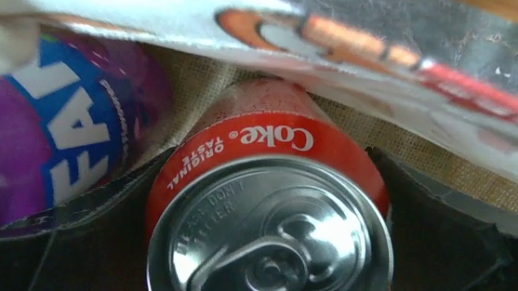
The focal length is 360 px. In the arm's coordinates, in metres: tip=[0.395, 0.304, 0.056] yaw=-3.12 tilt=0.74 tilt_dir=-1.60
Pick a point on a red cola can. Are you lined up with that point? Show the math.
Red cola can: pixel (270, 245)
Where the gripper would land, going straight down: (274, 160)
Error right in the picture ≈ -0.004 m
Error up in the picture ≈ -0.002 m
Picture right, in the arm's axes = (cos(yaw), sin(yaw)) = (cos(-3.12), sin(-3.12)) = (-1.000, -0.022)
Picture up, in the arm's axes = (-sin(yaw), cos(yaw)) = (0.022, -1.000)
Move = error right × picture right + error up × picture up = -0.004 × (-1.000, -0.022) + (-0.002) × (0.022, -1.000) = (0.004, 0.002) m
Target = tip + move = (0.395, 0.304) + (0.004, 0.002) = (0.399, 0.306) m
Length of the move = √(0.004² + 0.002²) = 0.004 m
Lined up (within 0.02 m)? 0.004 < 0.02, so yes
